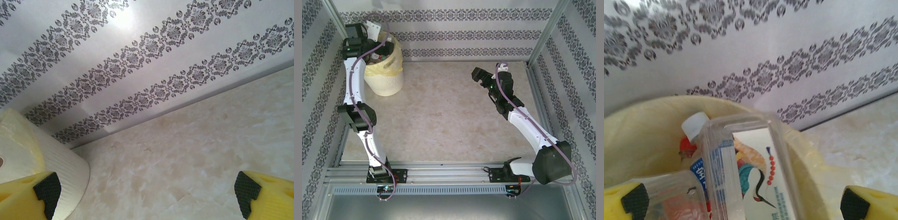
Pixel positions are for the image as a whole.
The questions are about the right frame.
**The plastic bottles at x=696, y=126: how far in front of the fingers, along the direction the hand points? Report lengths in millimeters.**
111 millimeters

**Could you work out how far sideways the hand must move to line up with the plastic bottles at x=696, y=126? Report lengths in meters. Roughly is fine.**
left 0.05 meters

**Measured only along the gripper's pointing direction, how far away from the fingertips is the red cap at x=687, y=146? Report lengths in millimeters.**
128 millimeters

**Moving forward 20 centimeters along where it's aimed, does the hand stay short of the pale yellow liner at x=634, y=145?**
no

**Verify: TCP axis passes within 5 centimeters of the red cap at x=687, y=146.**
no

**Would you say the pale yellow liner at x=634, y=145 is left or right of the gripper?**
left

